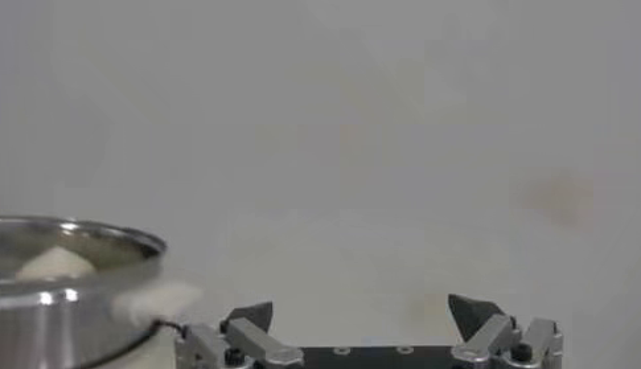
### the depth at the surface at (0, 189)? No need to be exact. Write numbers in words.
Seventy-six centimetres.

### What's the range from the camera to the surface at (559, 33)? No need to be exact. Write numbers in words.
Fifty-seven centimetres.

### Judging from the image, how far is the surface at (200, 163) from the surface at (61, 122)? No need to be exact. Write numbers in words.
Twenty-six centimetres.

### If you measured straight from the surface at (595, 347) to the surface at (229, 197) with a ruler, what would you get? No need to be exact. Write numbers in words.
Fifty-seven centimetres.

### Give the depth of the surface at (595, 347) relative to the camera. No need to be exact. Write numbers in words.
Fifty-six centimetres.

